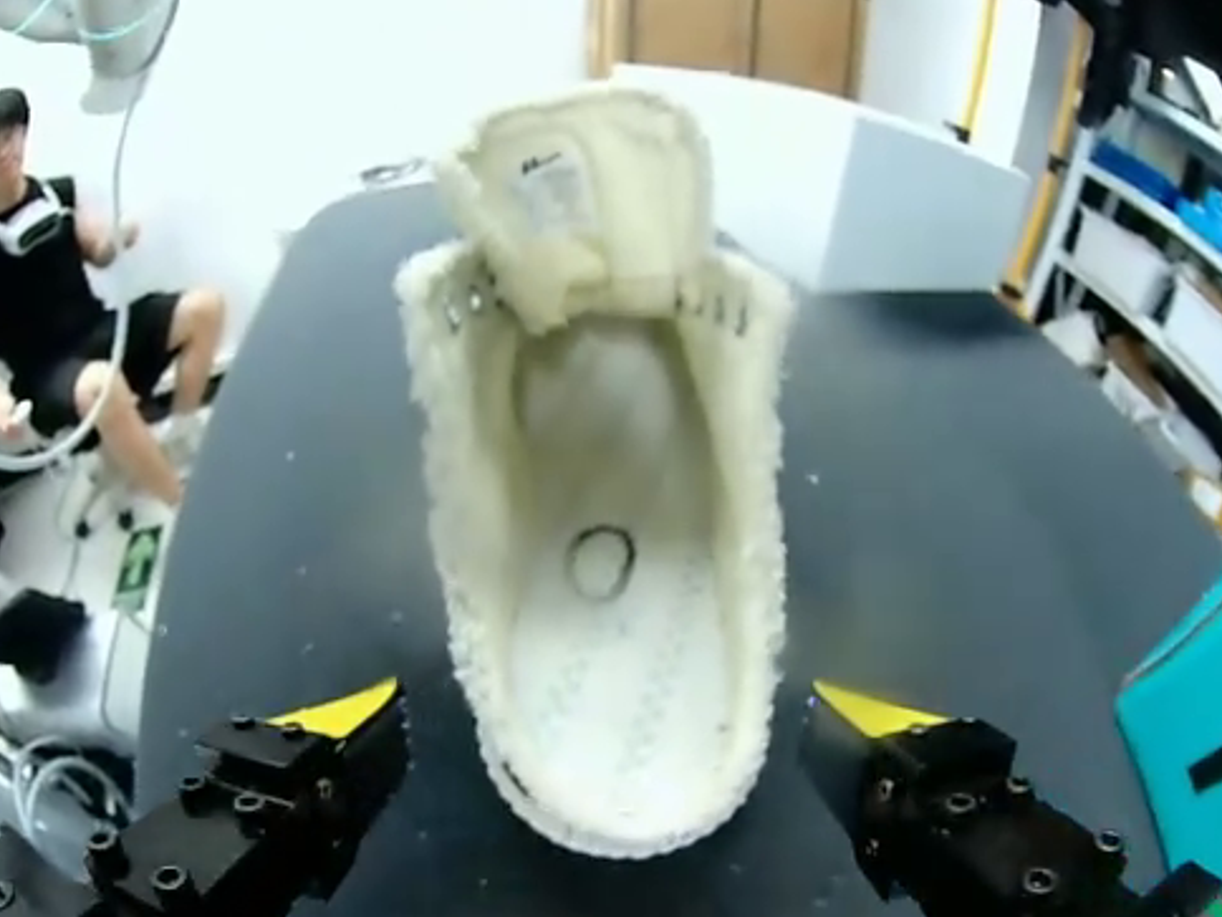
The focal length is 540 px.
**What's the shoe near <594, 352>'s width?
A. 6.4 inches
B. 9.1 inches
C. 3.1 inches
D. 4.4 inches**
C

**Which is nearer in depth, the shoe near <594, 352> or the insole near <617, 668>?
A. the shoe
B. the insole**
B

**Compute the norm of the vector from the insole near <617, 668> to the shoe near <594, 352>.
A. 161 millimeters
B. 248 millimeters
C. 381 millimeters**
A

